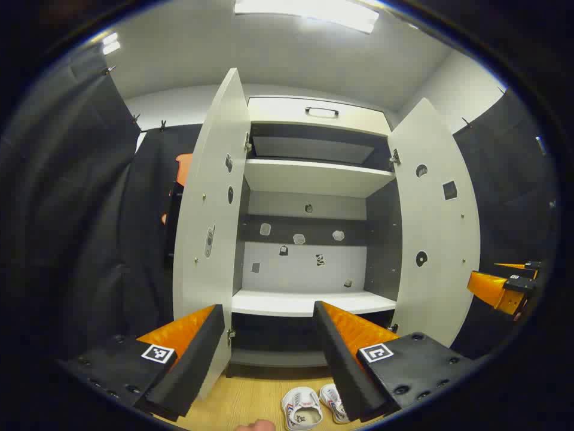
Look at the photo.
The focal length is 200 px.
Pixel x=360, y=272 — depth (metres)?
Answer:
0.711 m
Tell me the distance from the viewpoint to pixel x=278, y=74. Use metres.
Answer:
1.618 m
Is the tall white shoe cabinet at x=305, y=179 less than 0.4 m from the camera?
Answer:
No
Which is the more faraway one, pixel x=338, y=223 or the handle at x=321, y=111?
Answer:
Pixel x=338, y=223
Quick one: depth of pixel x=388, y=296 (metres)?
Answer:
0.496 m
